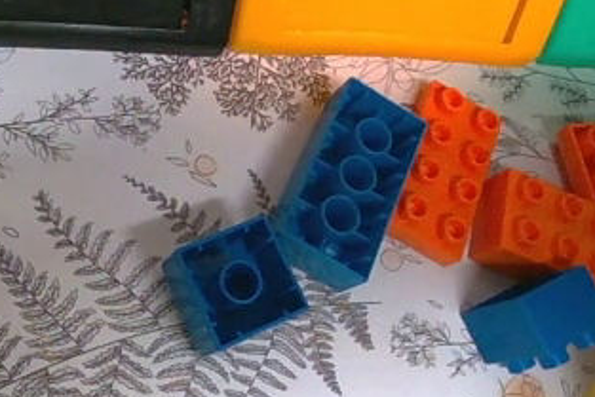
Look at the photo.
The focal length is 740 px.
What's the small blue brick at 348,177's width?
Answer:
Looks like 34mm.
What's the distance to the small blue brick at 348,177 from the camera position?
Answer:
That's 248mm.
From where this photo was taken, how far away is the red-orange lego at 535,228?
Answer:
The depth is 254mm.
